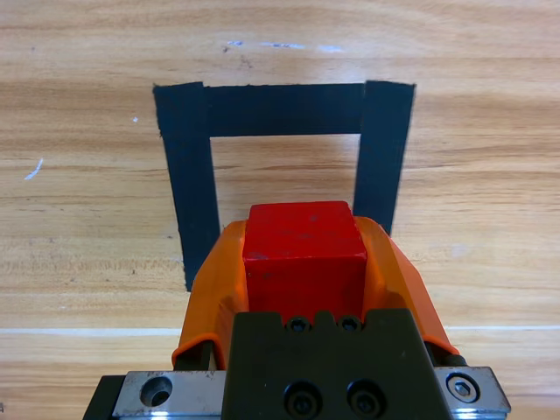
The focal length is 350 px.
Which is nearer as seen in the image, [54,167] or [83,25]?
[83,25]

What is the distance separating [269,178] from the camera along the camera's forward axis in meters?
0.151

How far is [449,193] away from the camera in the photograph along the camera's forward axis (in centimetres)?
15.5

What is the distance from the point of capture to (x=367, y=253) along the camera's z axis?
0.361ft

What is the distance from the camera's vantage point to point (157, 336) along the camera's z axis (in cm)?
19.7

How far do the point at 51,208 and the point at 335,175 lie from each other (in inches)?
5.18

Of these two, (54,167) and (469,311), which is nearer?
(54,167)

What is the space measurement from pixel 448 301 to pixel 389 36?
0.137 m

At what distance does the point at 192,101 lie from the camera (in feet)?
0.447

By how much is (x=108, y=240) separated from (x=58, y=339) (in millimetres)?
83

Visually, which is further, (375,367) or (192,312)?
(192,312)

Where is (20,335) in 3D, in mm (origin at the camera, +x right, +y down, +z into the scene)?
(-149, 71, 197)

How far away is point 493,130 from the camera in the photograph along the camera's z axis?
14.2cm

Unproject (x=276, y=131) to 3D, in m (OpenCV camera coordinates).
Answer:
(-0.001, -0.033, 0.142)

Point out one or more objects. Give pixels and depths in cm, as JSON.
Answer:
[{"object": "red cube", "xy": [303, 254], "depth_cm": 10.9}]

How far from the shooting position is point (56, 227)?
0.536 feet

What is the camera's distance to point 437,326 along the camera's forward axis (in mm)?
89

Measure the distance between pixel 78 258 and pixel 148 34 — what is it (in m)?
0.113
